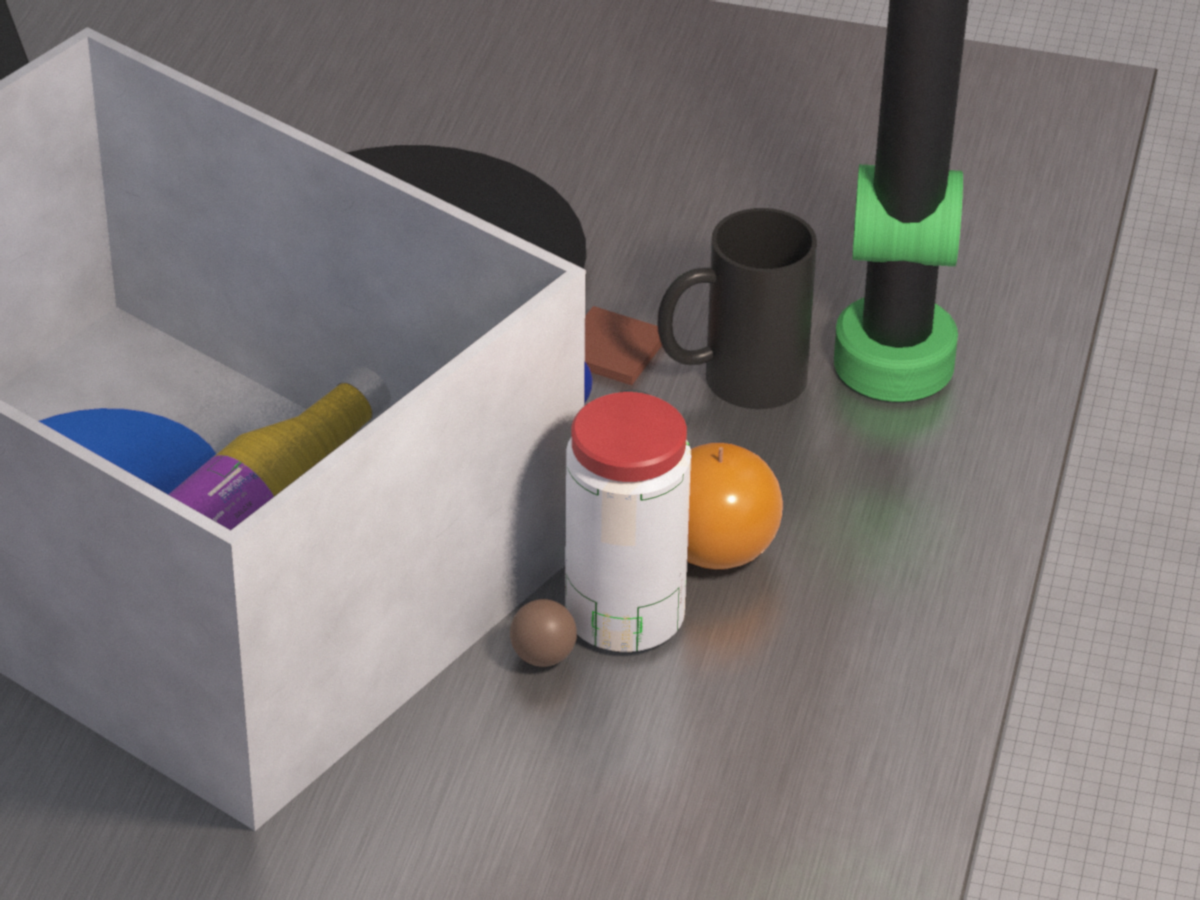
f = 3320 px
sensor-to-tile at x=618, y=345 distance (metres) = 2.20
point x=108, y=433 camera depth (metres) = 2.12
the ball at x=543, y=632 distance from lens (metres) = 1.96
the jar at x=627, y=521 depth (metres) = 1.92
